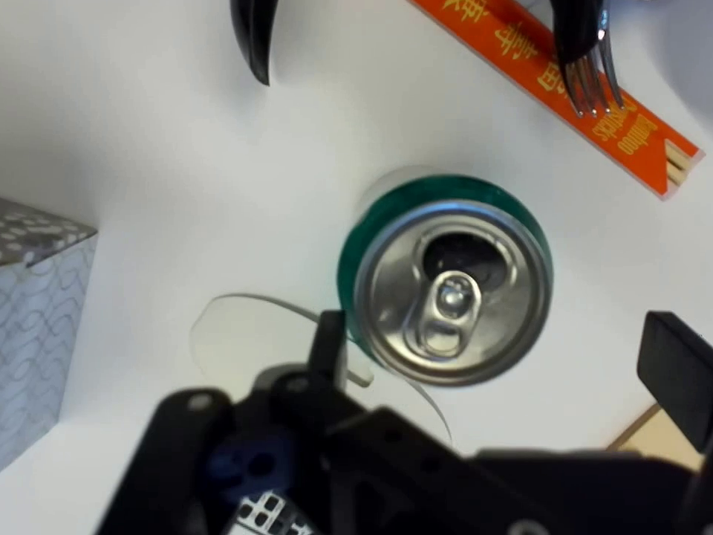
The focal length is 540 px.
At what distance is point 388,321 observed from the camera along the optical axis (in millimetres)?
201

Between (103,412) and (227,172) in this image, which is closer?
(227,172)

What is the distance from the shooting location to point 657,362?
14.4 cm

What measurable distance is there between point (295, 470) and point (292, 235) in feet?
0.559

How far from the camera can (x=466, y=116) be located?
10.21 inches

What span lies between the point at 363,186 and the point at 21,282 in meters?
0.147

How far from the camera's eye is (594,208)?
10.52 inches

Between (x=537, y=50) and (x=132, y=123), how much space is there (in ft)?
0.635

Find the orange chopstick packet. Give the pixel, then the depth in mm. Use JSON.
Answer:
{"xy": [518, 45], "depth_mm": 249}

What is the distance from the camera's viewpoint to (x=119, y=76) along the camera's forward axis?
26.2 centimetres

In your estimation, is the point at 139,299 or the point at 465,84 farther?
the point at 139,299

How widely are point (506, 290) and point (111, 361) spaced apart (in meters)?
0.212

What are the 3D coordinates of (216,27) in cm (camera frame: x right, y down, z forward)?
(-6.4, -11.0, 25.5)

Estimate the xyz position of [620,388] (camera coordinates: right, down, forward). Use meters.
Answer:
(0.144, 0.066, 0.289)

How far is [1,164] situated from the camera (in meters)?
0.273

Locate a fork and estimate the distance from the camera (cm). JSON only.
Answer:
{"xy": [584, 78], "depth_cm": 24.4}

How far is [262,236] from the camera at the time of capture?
0.277 metres

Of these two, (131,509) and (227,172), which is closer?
(131,509)

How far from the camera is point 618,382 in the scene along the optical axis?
28.9 cm
